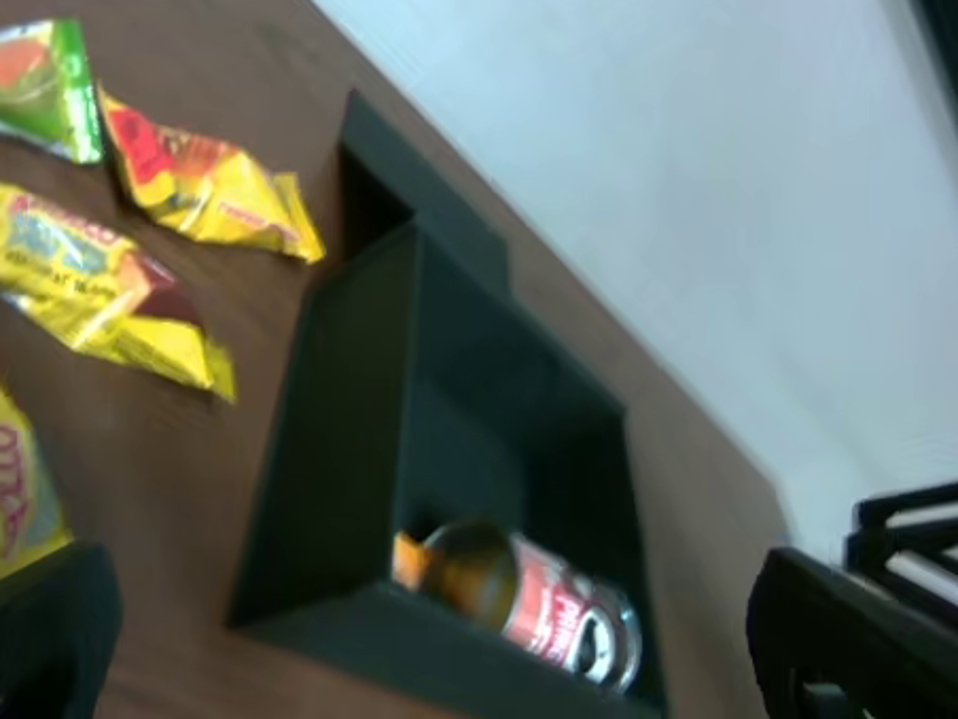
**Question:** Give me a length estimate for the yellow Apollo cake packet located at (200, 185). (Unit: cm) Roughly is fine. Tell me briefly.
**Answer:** Estimated 11 centimeters.

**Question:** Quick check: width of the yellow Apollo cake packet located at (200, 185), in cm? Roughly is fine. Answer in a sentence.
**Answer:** I'd put it at 5 centimeters.

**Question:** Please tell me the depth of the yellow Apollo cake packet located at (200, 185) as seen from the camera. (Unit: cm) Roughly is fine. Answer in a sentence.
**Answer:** It's roughly 31 centimeters from the lens.

